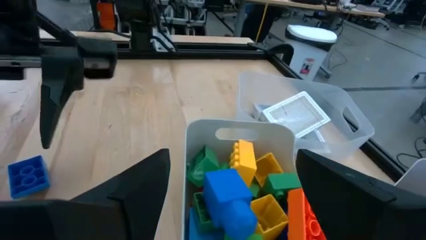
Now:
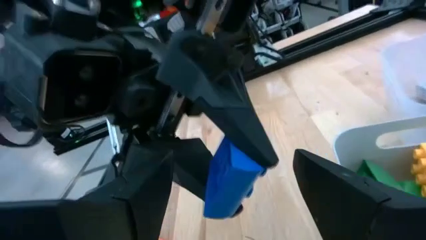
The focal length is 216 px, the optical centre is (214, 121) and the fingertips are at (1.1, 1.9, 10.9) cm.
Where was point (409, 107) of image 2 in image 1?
[242, 116]
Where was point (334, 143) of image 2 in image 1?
[187, 128]
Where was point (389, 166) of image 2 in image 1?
[218, 151]
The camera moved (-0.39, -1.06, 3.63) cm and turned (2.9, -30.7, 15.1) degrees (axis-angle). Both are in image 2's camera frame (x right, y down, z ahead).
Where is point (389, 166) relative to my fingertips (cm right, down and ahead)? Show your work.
In image 1: (218, 151)
Lens distortion: small
Corrected for the turn = (218, 151) rotated by (-2.9, 30.7, -15.1) degrees = (359, 149)
Parallax in x = 359 - 389 = -30 px
Pixels from centre = 359 - 214 = 145 px
Depth = (focal length × move right - pixels from centre × move ahead) / parallax = (216 × (-0.39) - 145 × 3.63) / (-30) = (-84.24 - 526.35) / (-30) = -610.59 / (-30) = 20.4 cm
Right of the camera ≈ 16.7 cm
Down from the camera ≈ 4.3 cm
Offset = (right, down, depth) - fingertips = (16.7, 4.3, 20.4) - (1.1, 1.9, 10.9) = (15.6, 2.4, 9.5) cm
Between the fingers? no
